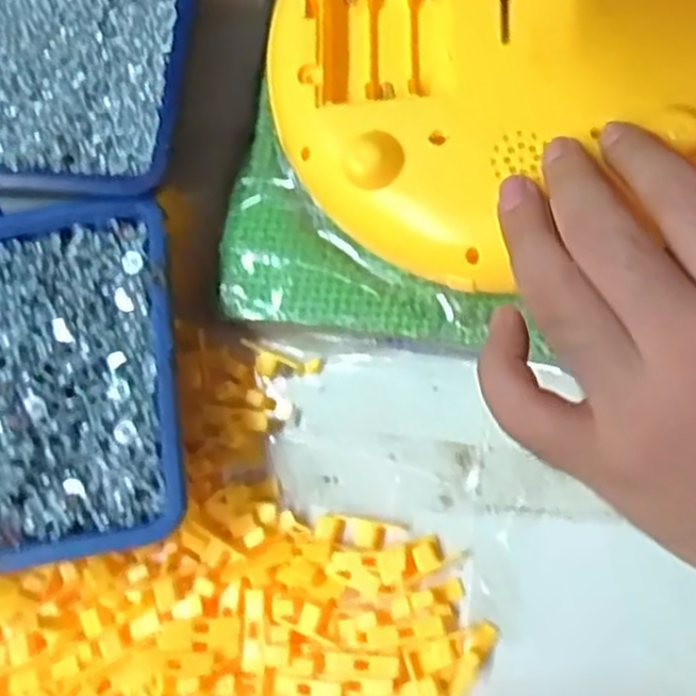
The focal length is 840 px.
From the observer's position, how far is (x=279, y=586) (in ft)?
1.01

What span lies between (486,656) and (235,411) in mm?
123

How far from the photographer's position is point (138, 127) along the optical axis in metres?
0.32

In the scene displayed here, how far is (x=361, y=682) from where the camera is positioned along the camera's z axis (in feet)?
0.97

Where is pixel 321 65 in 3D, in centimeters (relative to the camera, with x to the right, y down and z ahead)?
(-0.9, -10.2, 29.8)

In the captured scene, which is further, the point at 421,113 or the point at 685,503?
the point at 421,113

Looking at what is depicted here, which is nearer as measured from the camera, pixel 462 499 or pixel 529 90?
pixel 529 90

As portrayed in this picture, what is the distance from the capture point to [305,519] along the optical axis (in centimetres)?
31.8

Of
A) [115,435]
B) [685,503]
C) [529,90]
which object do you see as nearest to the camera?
[685,503]

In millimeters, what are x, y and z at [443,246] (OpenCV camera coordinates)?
(32, -35, 280)

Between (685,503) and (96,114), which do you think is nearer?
(685,503)

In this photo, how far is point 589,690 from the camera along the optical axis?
28.9cm

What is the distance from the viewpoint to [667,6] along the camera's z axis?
0.27 m

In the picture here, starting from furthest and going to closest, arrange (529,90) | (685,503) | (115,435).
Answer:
(115,435) → (529,90) → (685,503)

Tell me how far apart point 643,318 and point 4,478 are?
0.701 feet

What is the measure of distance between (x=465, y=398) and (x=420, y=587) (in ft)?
0.22

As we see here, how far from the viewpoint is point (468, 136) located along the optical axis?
0.910ft

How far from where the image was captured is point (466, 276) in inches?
11.06

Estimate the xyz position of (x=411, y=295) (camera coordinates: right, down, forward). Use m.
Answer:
(0.024, -0.020, 0.314)

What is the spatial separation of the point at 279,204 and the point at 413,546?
0.14 m

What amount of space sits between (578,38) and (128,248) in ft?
0.58

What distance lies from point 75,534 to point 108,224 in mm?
106

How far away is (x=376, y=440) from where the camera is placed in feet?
1.05
